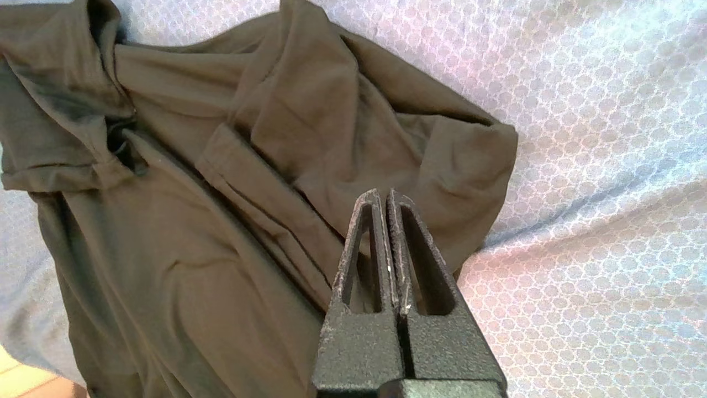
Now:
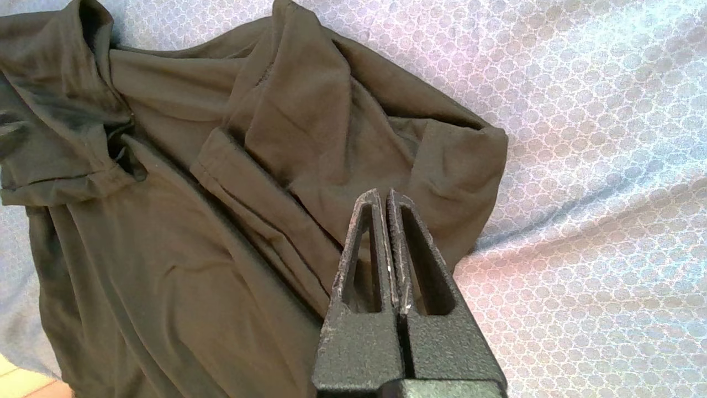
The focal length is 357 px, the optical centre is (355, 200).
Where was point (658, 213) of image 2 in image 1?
[670, 211]
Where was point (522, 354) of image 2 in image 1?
[530, 352]
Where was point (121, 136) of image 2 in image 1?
[123, 130]
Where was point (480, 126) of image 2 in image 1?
[490, 122]
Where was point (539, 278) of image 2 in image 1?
[547, 277]
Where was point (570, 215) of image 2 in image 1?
[580, 213]
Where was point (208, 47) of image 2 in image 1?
[214, 42]
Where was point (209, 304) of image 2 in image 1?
[214, 301]
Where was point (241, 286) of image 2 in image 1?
[246, 283]
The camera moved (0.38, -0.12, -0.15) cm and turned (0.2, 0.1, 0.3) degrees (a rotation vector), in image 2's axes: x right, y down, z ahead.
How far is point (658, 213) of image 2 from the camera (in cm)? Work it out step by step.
In image 1: (670, 211)
Lens distortion: small
Without the rotation = (670, 211) rotated by (-0.2, -0.1, -0.3) degrees = (669, 211)
Disparity in x = 669 - 658 = 11 px
Pixels from centre = 669 - 355 = 314 px
Depth = (focal length × move right - pixels from centre × move ahead) / disparity = (357 × 0.38 - 314 × (-0.15)) / 11 = (135.66 - (-47.1)) / 11 = 182.76 / 11 = 16.6 cm
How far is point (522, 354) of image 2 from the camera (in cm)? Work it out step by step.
In image 1: (530, 352)
Lens distortion: small
Without the rotation = (530, 352) rotated by (-0.2, -0.1, -0.3) degrees = (530, 352)
Disparity in x = 530 - 522 = 8 px, too small to triangulate
Depth ≈ 20.7 cm
